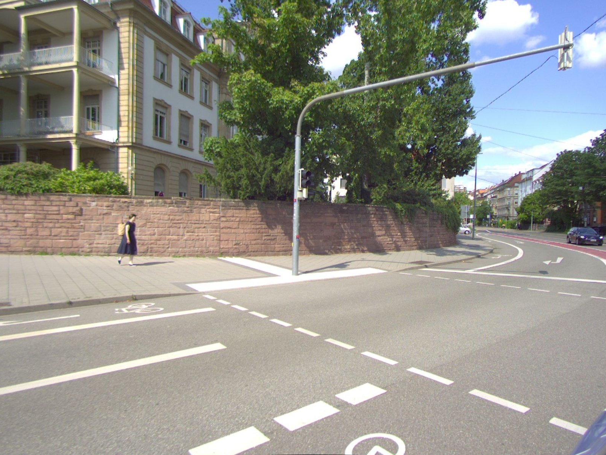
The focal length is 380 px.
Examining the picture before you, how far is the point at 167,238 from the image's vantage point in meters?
14.9

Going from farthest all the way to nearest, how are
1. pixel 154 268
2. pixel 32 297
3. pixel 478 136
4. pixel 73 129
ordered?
pixel 478 136 > pixel 73 129 > pixel 154 268 > pixel 32 297

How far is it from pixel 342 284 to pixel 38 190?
12.0 m

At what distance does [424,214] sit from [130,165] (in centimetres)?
1984

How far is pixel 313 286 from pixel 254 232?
6.76 m

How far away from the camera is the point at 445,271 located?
13.2 meters

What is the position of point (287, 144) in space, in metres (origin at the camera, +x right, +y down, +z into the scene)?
(-0.67, -3.45, 16.24)

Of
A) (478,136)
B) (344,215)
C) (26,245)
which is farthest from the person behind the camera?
(478,136)

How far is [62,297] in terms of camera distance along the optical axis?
7.45 metres

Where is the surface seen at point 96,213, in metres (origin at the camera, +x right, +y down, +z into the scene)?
(-7.74, -0.52, 14.37)

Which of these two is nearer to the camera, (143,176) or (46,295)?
(46,295)

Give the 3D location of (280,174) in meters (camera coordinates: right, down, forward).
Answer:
(-0.85, -1.94, 14.49)

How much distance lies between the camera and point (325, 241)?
688 inches

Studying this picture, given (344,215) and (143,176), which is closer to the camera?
(344,215)

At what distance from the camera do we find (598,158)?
54.2 meters

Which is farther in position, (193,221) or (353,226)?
(353,226)

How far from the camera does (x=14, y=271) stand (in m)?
10.3

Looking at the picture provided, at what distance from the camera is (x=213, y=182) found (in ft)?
50.8

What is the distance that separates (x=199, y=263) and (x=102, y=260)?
3203 millimetres

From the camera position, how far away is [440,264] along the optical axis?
51.3ft

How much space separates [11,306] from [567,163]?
83422 mm

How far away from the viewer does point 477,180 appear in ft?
123

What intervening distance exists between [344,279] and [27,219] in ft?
38.8
